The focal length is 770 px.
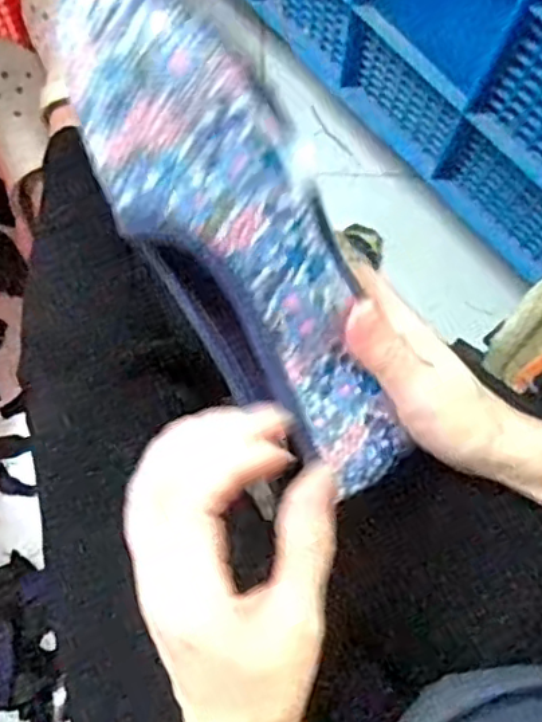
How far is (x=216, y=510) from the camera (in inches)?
11.12

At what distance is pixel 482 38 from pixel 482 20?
16 millimetres

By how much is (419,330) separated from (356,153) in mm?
591

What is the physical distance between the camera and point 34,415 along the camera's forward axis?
85.0 cm

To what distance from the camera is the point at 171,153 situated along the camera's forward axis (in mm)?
286

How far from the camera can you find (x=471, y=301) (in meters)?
0.885

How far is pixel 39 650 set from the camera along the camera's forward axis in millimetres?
795

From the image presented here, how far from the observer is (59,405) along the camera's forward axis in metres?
0.854

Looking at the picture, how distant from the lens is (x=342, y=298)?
0.336m

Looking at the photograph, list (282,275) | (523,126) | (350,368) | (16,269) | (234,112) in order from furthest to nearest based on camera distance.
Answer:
1. (16,269)
2. (523,126)
3. (350,368)
4. (282,275)
5. (234,112)

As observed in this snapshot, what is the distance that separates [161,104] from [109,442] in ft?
2.057

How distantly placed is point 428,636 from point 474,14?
456 millimetres

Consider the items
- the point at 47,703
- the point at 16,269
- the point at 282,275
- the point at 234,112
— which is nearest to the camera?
the point at 234,112

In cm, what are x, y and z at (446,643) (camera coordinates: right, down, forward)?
(10.2, 16.5, 45.7)

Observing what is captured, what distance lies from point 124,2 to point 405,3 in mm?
455

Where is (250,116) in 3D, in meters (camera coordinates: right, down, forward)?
(-0.008, -0.091, 0.286)

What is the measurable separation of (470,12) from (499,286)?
0.340m

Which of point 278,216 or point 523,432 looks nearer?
point 278,216

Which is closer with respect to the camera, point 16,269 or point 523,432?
point 523,432

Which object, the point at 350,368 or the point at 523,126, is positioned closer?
the point at 350,368

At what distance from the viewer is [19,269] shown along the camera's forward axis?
2.872 ft

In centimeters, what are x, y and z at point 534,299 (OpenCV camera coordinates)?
(16.3, -3.8, 48.7)

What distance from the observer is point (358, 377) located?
0.357 metres
